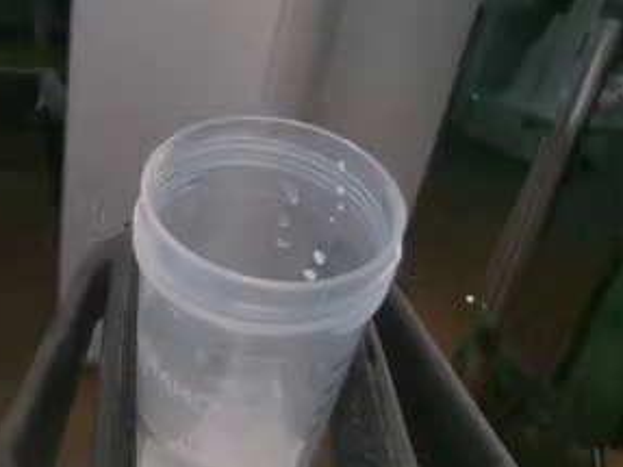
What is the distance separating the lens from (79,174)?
1315 mm

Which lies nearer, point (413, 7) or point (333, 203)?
point (333, 203)

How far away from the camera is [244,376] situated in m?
0.098

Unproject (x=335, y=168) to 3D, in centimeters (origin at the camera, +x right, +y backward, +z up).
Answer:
(0.3, -11.5, 1.0)

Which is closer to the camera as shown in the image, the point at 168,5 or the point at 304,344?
the point at 304,344

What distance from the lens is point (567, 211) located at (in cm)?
320.4

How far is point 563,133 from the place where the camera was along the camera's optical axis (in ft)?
3.076

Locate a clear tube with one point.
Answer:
(265, 250)

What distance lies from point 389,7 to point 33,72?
128.7cm

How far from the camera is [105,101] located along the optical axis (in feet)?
4.170

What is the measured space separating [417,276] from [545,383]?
2.691ft

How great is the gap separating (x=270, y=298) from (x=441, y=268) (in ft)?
7.880

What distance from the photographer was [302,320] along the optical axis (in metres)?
0.093

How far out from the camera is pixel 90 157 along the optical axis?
51.54 inches

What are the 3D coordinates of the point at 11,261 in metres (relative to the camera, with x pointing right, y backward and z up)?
(-0.875, -1.948, -0.078)

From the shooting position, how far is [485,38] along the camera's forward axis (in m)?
3.648

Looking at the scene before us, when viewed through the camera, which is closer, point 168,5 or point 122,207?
point 168,5

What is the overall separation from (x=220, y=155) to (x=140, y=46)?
1.218 meters
